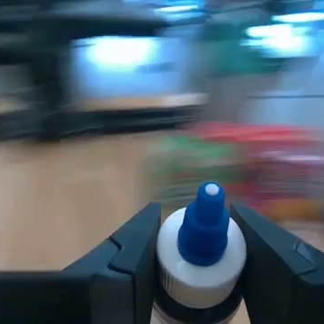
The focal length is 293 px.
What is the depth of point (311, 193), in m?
0.344
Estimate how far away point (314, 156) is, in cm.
32.8
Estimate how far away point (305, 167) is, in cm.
32.8
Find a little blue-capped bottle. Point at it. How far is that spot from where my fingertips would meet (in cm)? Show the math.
Where the fingertips would meet: at (201, 213), depth: about 10.9 cm
Little blue-capped bottle: at (201, 243), depth: about 7.5 cm
Forward = object depth - fingertip depth = 7.5 - 10.9 = -3.4 cm
Right of the fingertips: about -0.3 cm
Down from the fingertips: about 0.2 cm
Straight-line distance = sqrt(forward^2 + right^2 + down^2) = sqrt((-3.4)^2 + (-0.3)^2 + 0.2^2) = 3.4 cm
